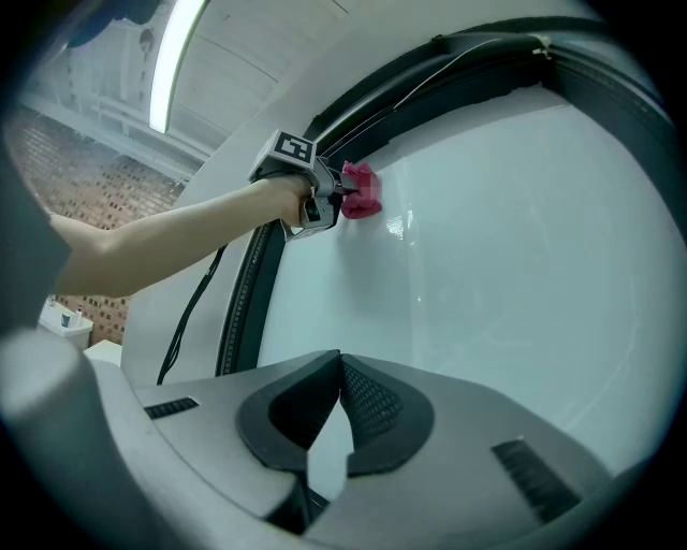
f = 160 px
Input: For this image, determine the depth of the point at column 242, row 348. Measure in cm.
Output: approx. 35.8 cm
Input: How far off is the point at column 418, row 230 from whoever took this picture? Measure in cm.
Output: approx. 20.5 cm
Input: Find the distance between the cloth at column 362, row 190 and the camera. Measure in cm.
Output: approx. 28.6 cm
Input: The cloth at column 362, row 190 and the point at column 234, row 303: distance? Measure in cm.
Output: approx. 41.4 cm
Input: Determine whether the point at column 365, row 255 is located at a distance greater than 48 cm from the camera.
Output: no
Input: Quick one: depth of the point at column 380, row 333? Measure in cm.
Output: approx. 19.0 cm
